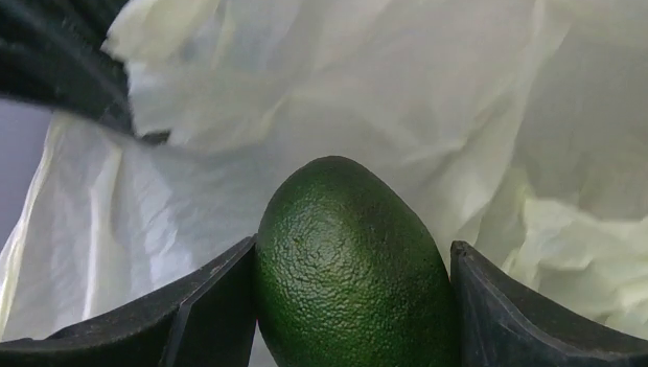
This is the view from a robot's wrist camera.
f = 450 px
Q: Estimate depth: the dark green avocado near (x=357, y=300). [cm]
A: Its depth is about 11.0cm.
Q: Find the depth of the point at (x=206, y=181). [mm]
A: 174mm.
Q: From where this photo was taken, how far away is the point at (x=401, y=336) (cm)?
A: Close to 10.8cm.
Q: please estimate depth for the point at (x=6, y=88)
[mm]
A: 142mm or so.
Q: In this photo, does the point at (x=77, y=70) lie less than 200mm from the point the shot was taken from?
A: yes
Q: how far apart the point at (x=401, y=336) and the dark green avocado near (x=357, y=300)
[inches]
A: I'd say 0.5in.
